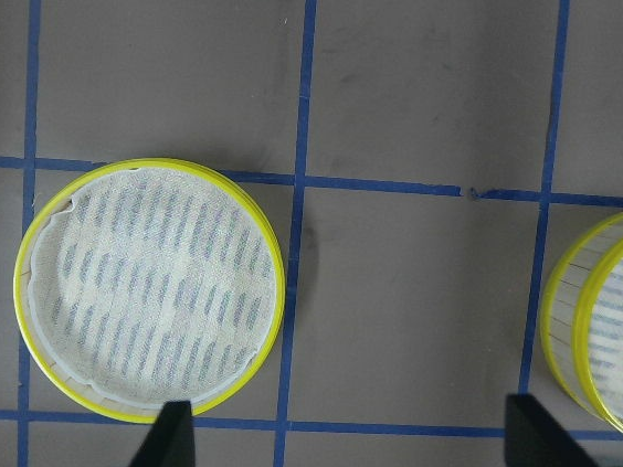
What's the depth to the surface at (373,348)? roughly 0.504m
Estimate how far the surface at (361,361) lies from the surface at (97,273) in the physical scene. roughly 0.260m
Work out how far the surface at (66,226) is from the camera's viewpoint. roughly 0.439m
